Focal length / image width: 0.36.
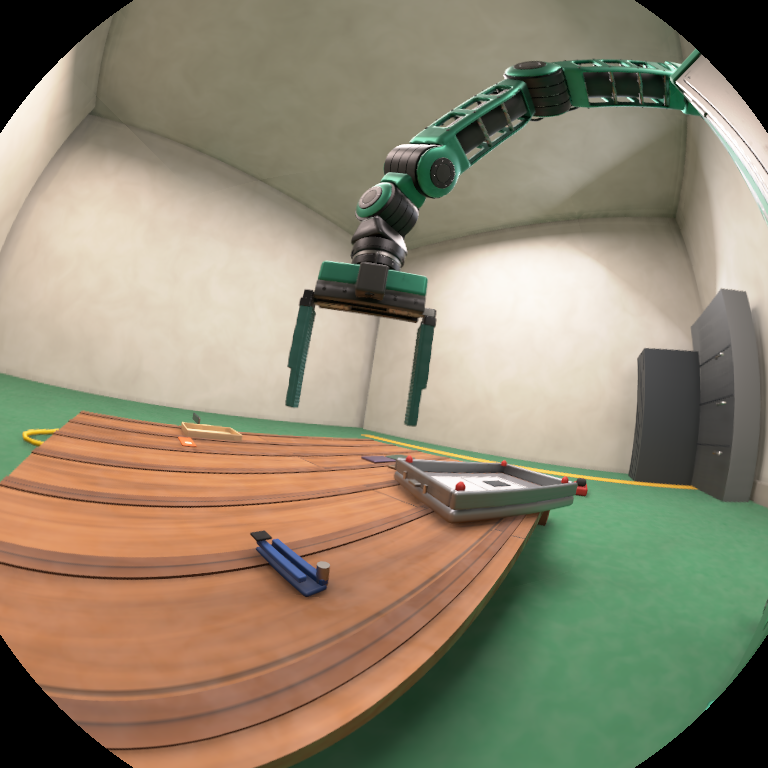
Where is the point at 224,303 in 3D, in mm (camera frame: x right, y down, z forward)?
(-1671, -843, 2480)

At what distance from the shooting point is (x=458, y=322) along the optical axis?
322.5 cm

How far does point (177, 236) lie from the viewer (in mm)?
1954

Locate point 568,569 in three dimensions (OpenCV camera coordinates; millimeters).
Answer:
(441, 444, 451)

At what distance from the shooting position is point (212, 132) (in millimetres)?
1610

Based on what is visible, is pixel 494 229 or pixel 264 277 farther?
pixel 494 229

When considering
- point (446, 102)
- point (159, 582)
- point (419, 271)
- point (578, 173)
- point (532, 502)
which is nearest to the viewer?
point (159, 582)

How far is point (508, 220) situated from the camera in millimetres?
2770

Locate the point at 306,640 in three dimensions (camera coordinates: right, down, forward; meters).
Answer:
(-0.054, 0.179, 0.128)

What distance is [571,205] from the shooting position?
84.02 inches

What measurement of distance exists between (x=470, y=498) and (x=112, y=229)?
10.890ft

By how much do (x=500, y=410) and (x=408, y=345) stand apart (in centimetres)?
152.3

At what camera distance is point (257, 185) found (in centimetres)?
250.6

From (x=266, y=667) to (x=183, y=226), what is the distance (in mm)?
3265

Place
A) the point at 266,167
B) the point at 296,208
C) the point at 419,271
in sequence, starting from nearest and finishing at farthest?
the point at 266,167, the point at 296,208, the point at 419,271

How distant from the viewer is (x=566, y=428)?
2244 mm

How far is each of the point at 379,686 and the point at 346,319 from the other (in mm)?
3894

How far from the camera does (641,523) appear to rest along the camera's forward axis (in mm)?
640

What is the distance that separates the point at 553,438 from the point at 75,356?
4551mm

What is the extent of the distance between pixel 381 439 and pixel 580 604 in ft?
8.655

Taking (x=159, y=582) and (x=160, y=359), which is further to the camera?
(x=160, y=359)

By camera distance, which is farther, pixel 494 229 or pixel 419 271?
pixel 419 271

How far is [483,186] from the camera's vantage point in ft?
7.617
